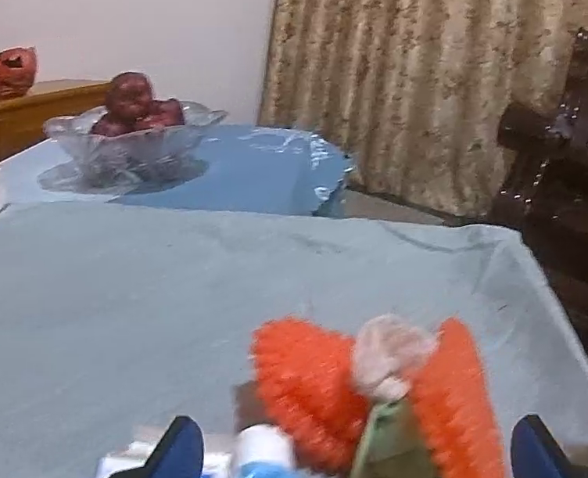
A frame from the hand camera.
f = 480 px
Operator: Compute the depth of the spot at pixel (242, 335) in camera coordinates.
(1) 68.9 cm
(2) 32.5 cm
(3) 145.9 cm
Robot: (2)
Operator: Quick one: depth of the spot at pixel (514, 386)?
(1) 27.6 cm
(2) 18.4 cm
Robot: (1)
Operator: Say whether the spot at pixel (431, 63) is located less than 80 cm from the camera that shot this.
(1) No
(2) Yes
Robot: (1)
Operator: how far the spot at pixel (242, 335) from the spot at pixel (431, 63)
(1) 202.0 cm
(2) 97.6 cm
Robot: (1)
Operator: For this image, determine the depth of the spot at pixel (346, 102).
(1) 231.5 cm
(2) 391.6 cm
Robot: (1)
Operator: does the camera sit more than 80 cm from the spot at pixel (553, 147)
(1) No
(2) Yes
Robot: (2)
